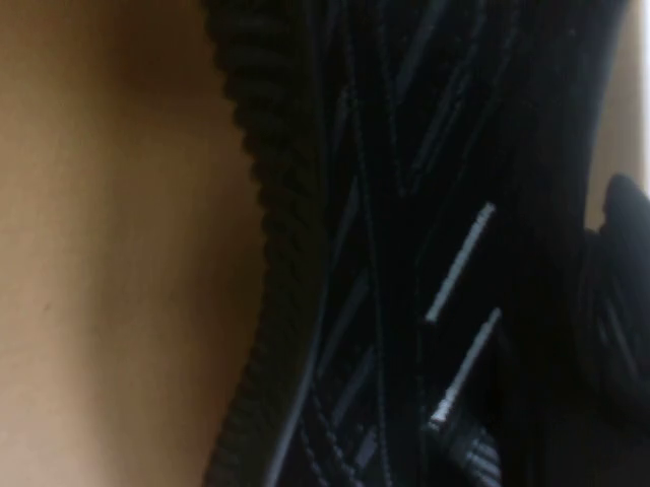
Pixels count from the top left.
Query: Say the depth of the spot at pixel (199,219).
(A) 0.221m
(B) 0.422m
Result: (A) 0.221m
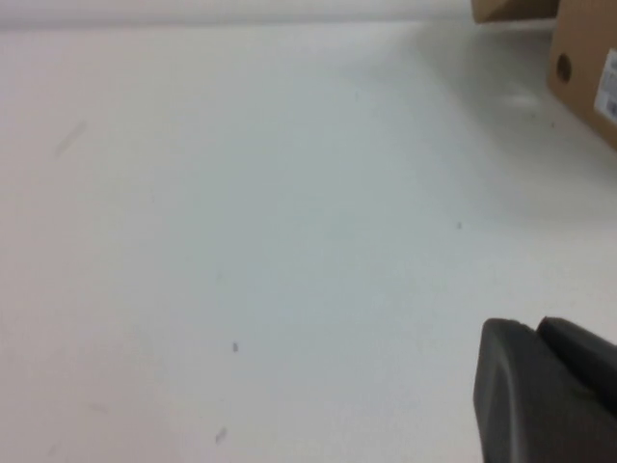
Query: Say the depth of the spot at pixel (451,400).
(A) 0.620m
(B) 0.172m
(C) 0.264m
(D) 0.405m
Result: (C) 0.264m
